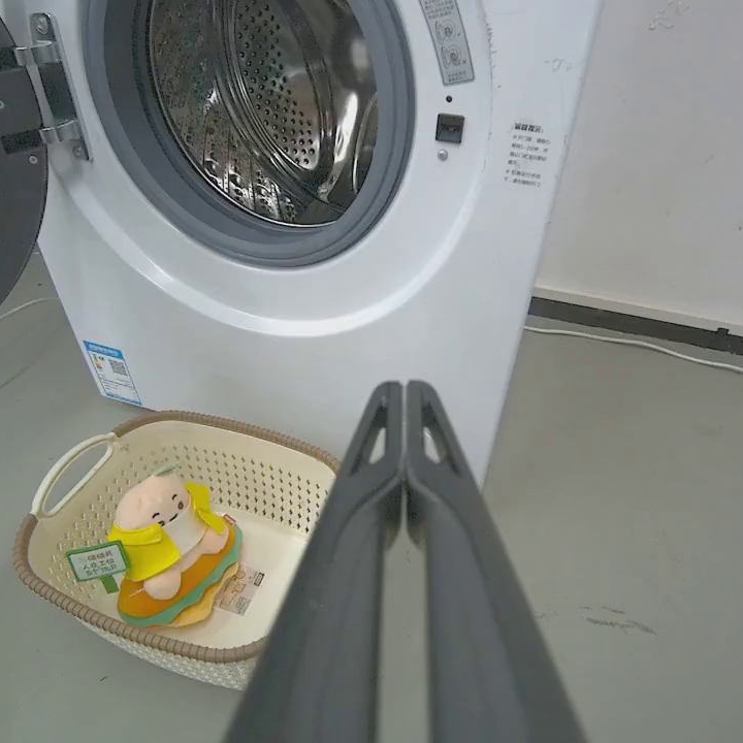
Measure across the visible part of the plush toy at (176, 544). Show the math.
True size ≈ 12.7 cm
Endpoints: (124, 551), (241, 537)
Apparent size = √((241 − 124)² + (551 − 537)²) = 118 px
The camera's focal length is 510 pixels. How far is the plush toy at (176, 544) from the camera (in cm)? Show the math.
Depth = focal length × true size ÷ apparent size = 510 × 12.7 ÷ 118 = 54.9 cm
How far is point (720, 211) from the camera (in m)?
0.86
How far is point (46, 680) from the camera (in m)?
0.51
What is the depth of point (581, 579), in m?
0.62
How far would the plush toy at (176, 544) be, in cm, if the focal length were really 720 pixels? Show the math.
Depth = focal length × true size ÷ apparent size = 720 × 12.7 ÷ 118 = 77.5 cm
